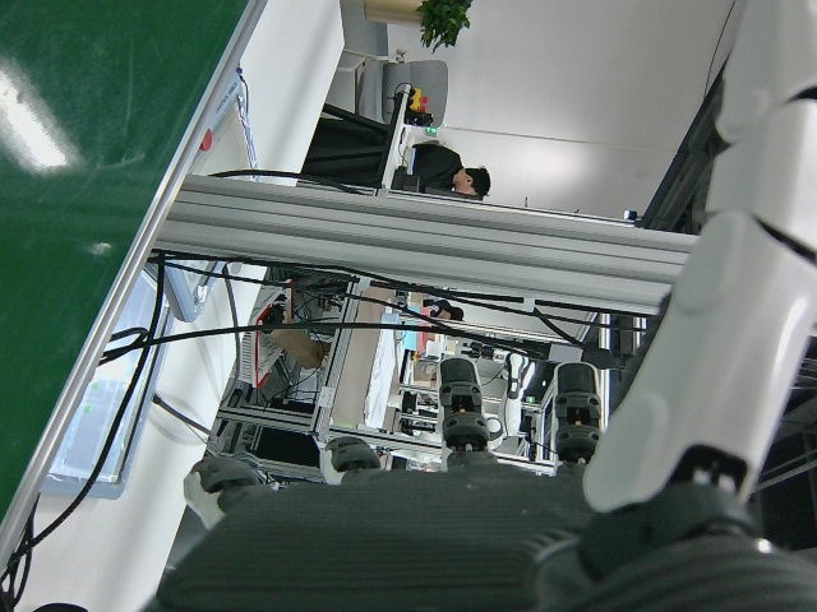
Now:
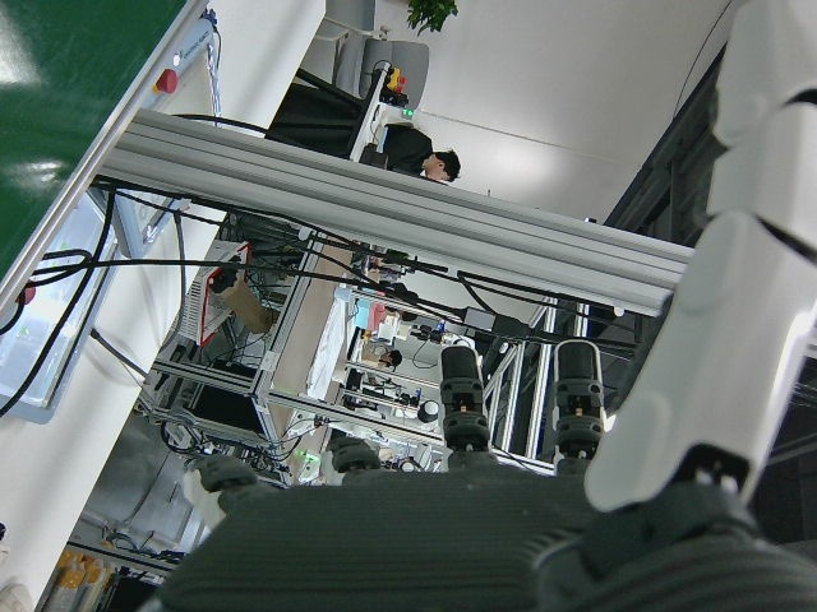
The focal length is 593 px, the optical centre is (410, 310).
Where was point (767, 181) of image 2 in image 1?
on the gripper
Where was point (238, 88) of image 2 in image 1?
[269, 134]
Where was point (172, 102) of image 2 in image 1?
[209, 158]
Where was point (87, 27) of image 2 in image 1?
[123, 103]
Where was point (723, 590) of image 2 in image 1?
on the gripper
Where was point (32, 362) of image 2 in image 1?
[102, 442]
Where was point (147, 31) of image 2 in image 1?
[184, 96]
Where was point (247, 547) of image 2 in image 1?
on the gripper
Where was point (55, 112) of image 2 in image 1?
[99, 202]
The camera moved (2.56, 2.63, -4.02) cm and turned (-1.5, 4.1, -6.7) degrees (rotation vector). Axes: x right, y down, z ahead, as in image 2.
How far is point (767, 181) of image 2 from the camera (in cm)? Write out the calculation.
Same point in image 1: it moves with the camera, so can't triangulate
Estimated depth ≈ 8.4 cm
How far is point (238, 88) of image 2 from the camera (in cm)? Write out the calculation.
Same point in image 1: (269, 134)
Lens distortion: small
With the camera's turn undone = (269, 134) rotated by (1.5, -4.1, 6.7) degrees = (245, 95)
Parallax in x = 245 − 238 = 7 px, too small to triangulate
Estimated depth ≈ 116.0 cm
